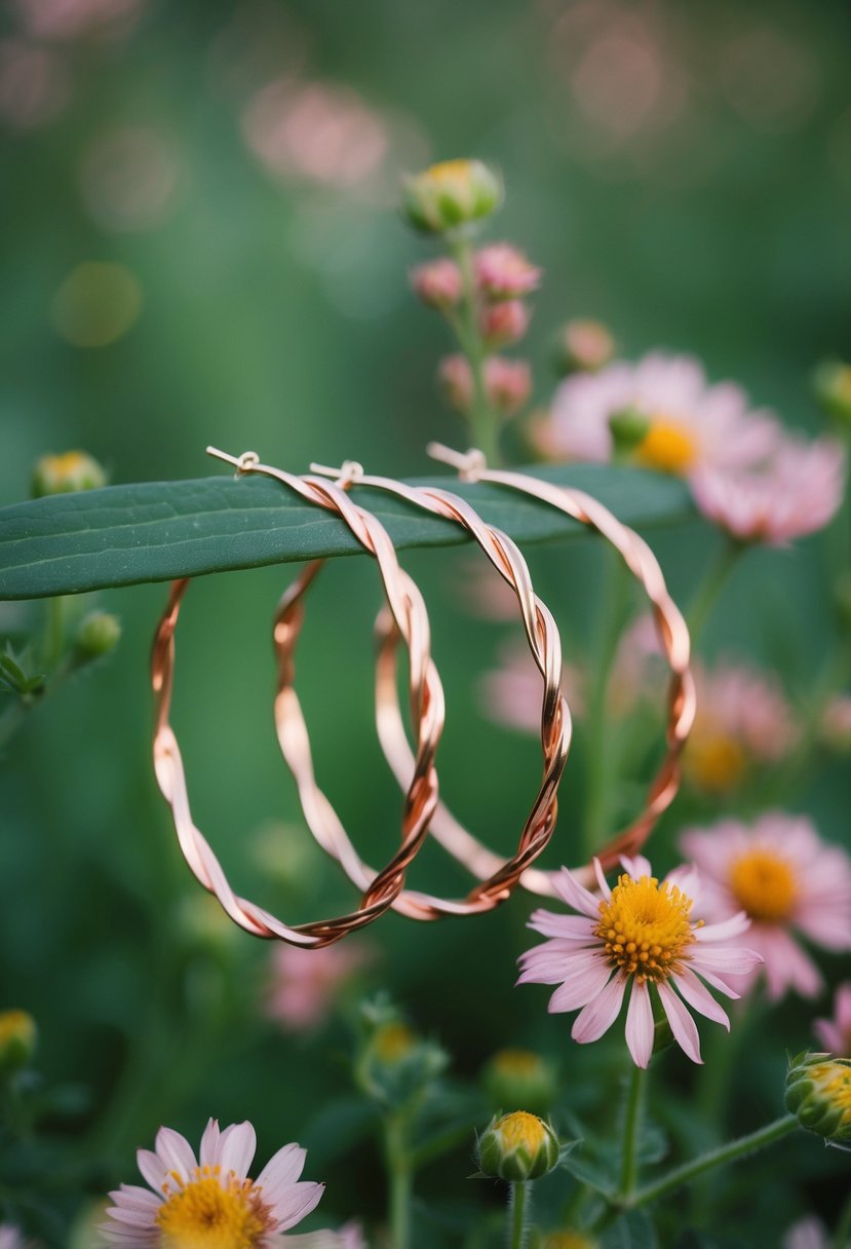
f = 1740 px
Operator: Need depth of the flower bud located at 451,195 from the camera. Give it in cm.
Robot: Around 22.9 centimeters
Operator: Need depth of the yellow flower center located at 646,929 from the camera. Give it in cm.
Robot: Around 17.1 centimeters
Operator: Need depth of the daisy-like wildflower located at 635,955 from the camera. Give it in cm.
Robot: Around 17.1 centimeters
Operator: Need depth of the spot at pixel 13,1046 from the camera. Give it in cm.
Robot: Around 20.0 centimeters
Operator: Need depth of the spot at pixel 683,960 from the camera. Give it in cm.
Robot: Around 17.3 centimeters
